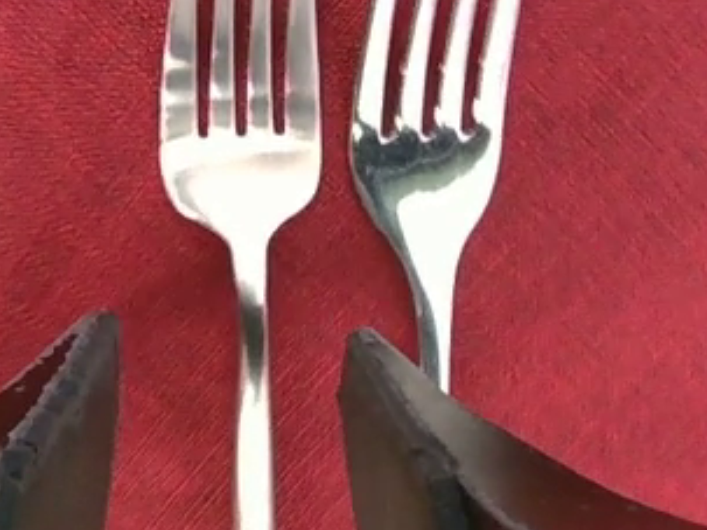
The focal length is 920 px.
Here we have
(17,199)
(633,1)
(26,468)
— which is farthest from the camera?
(633,1)

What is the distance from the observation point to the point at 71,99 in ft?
0.46

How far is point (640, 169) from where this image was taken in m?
0.17

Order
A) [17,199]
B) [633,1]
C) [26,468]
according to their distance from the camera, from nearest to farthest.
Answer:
[26,468] < [17,199] < [633,1]

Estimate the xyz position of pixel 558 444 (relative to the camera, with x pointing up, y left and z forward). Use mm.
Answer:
(-34, -39, 183)

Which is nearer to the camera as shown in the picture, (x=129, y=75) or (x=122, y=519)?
(x=129, y=75)

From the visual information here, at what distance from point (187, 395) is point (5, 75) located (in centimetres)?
6.3

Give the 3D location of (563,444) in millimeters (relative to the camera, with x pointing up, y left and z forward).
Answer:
(-34, -39, 183)

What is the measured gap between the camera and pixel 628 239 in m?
0.17

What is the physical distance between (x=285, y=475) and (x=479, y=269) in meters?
0.05

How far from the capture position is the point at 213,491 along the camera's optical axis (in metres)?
0.17

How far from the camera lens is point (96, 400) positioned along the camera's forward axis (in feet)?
0.42

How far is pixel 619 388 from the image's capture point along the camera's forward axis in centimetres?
18.2

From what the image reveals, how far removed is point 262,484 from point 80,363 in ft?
0.19

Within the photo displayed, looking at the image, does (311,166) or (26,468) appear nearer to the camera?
(26,468)

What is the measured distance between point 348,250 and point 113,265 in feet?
0.14

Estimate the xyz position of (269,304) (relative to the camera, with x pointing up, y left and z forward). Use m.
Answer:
(-0.007, 0.015, 0.161)

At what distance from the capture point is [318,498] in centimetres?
17.4

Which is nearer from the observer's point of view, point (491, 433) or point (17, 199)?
point (491, 433)

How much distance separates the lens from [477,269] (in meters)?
0.17

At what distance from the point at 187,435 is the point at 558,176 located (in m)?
0.08

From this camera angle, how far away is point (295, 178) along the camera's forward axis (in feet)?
0.51

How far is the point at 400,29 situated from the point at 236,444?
7.8cm
